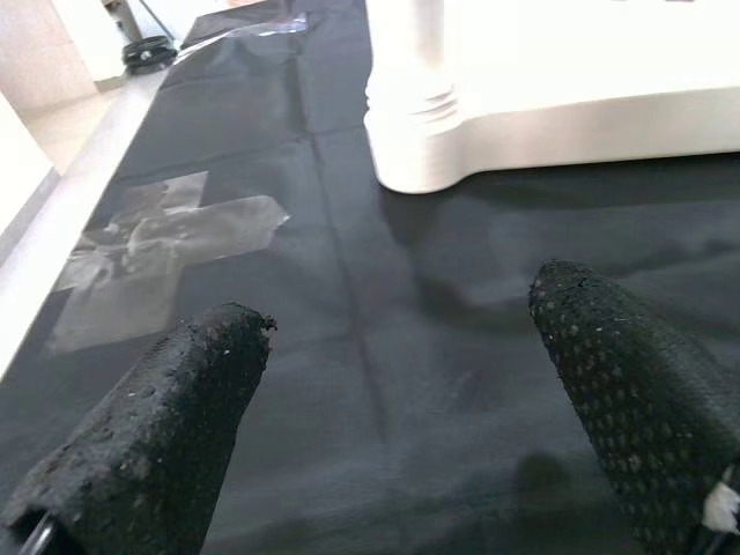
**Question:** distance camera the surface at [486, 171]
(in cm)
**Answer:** 26.0 centimeters

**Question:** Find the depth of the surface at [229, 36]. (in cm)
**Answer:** 57.8 centimeters

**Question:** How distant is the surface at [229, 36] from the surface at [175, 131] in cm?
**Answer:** 26.0 centimeters

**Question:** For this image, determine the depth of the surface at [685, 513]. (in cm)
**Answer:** 6.1 centimeters

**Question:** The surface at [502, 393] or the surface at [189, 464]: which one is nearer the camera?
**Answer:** the surface at [189, 464]

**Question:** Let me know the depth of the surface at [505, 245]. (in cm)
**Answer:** 21.3 centimeters

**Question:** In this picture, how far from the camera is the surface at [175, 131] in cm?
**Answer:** 38.7 centimeters

